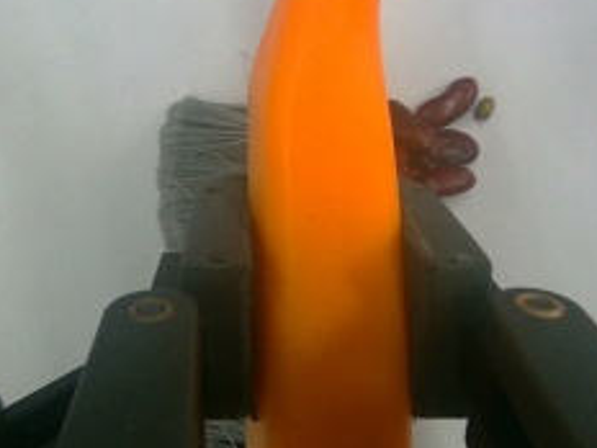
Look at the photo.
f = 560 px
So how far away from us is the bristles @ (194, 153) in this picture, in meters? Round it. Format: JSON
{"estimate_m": 0.14}
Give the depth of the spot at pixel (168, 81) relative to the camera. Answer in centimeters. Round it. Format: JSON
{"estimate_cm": 15}
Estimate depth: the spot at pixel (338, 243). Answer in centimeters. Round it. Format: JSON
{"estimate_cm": 8}
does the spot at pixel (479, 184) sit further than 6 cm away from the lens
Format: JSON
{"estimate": true}
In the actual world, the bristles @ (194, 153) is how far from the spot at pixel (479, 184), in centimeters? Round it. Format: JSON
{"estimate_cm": 7}
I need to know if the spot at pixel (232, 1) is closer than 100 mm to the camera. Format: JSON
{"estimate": false}
